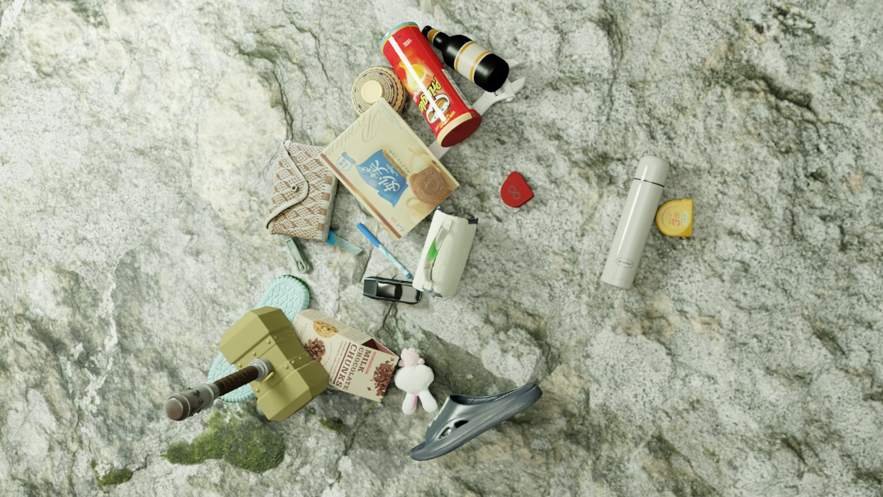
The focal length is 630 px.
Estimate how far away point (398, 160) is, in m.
1.09
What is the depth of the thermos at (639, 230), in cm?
106.6
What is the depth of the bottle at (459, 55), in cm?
111.4
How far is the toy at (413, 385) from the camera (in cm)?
118.2
